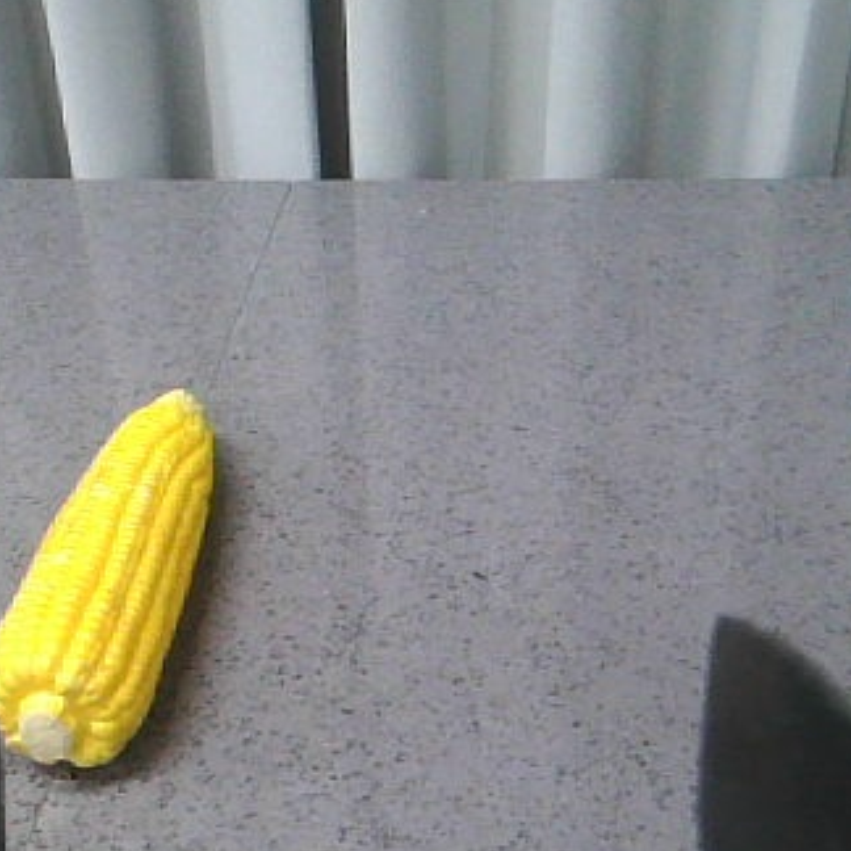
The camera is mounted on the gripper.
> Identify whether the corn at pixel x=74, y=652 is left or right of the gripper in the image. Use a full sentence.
The corn at pixel x=74, y=652 is positioned to the gripper's left.
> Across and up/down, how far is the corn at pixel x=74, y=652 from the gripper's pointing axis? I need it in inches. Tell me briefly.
It's 3.0 inches to the left and 4.7 inches down.
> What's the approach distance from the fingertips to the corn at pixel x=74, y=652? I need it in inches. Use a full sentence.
The remaining forward travel before the fingers are even with the corn at pixel x=74, y=652 is 8.6 inches.
